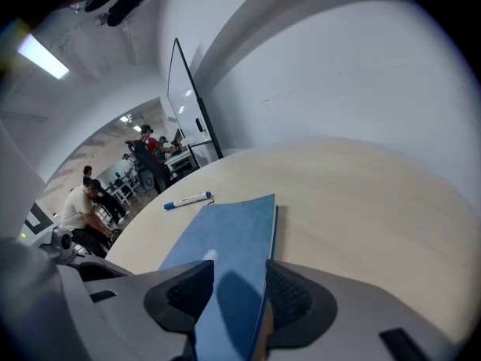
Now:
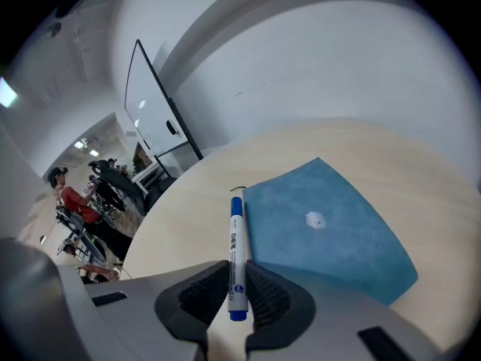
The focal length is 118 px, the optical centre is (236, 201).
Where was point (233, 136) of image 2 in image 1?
[257, 141]
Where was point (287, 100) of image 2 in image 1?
[312, 113]
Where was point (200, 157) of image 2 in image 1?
[220, 156]
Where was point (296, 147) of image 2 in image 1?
[282, 173]
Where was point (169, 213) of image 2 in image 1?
[160, 206]
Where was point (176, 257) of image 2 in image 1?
[143, 241]
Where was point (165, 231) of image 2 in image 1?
[149, 220]
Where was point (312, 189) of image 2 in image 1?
[236, 229]
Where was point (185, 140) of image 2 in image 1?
[210, 138]
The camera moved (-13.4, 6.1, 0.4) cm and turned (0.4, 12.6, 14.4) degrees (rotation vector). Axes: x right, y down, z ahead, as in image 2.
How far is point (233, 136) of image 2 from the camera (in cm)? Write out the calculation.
In image 1: (257, 141)
Lens distortion: too large to triangulate
Depth by eye ≈ 96.2 cm
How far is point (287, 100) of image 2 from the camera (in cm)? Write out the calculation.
In image 1: (312, 113)
Lens distortion: too large to triangulate
Depth by eye ≈ 52.5 cm
